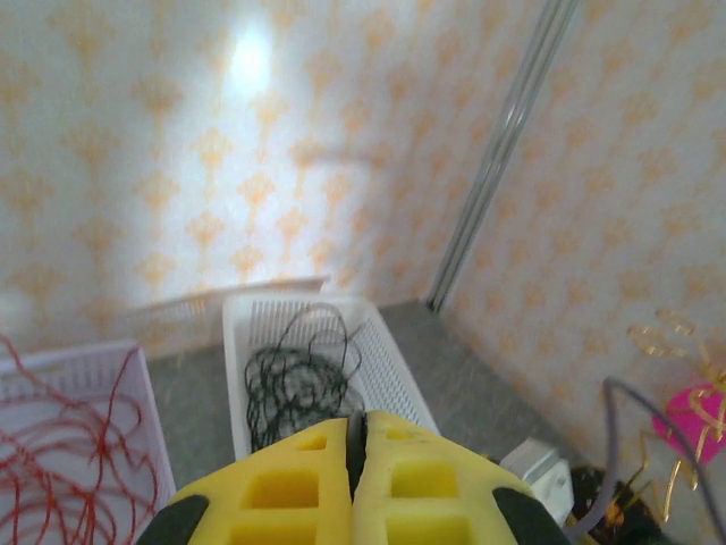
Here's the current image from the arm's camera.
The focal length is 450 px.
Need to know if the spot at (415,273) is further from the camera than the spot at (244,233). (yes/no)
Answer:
yes
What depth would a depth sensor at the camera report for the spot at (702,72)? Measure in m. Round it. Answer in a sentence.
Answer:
The distance between the lens and the spot at (702,72) is 0.62 m.
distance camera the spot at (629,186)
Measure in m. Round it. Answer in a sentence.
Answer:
Measured from the camera, the spot at (629,186) is 0.72 m away.
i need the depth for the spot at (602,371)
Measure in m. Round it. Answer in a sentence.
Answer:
Relative to the camera, the spot at (602,371) sits at a depth of 0.79 m.
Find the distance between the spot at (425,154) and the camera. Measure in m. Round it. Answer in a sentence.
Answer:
Measured from the camera, the spot at (425,154) is 0.81 m away.
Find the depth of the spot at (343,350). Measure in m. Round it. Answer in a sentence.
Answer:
The z-distance from the camera to the spot at (343,350) is 0.81 m.
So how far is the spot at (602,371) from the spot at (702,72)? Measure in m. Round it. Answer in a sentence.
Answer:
Going straight from the spot at (602,371) to the spot at (702,72) covers 0.49 m.
